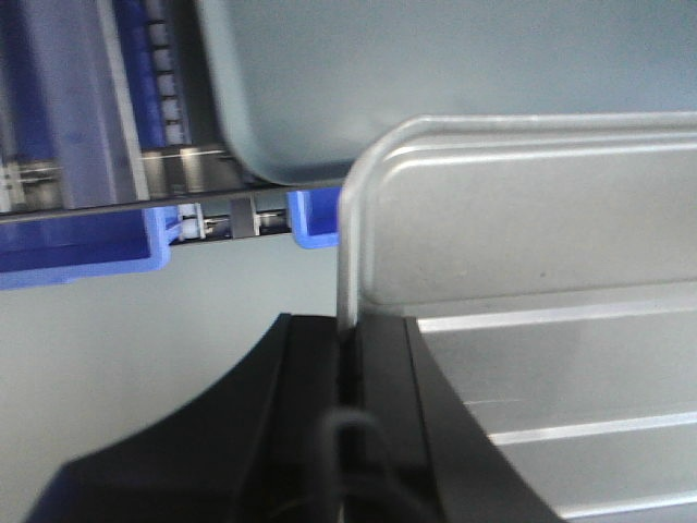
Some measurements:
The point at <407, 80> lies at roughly 259 mm from the camera.
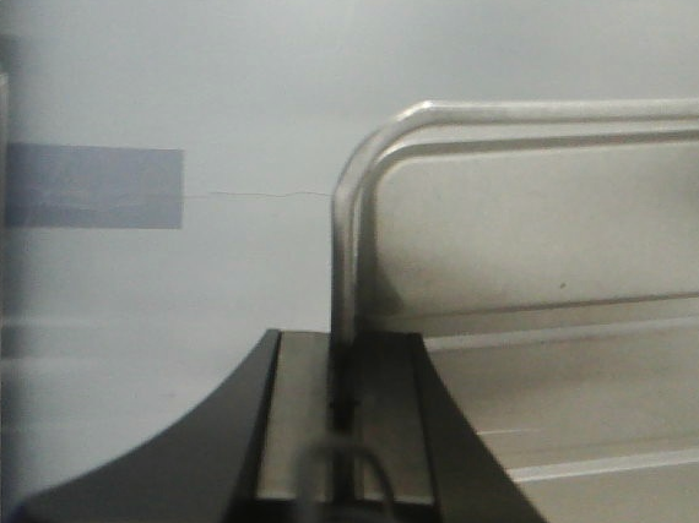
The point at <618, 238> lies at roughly 147 mm from the camera.
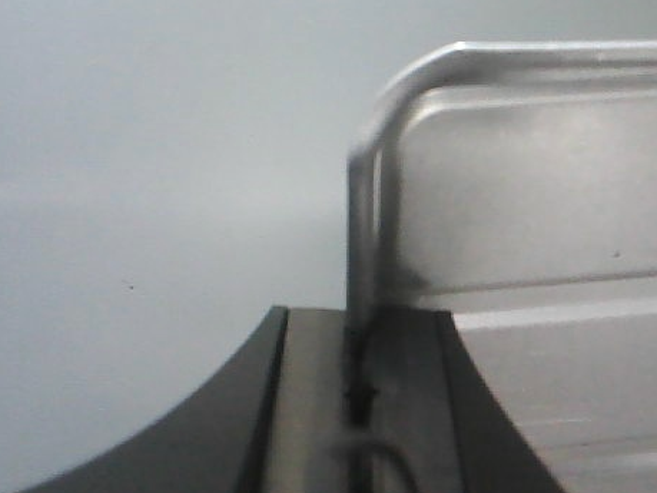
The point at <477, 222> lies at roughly 134 mm from the camera.
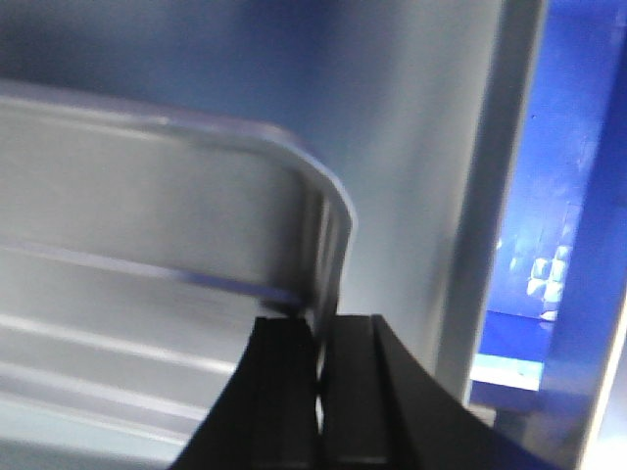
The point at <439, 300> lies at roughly 183 mm from the camera.
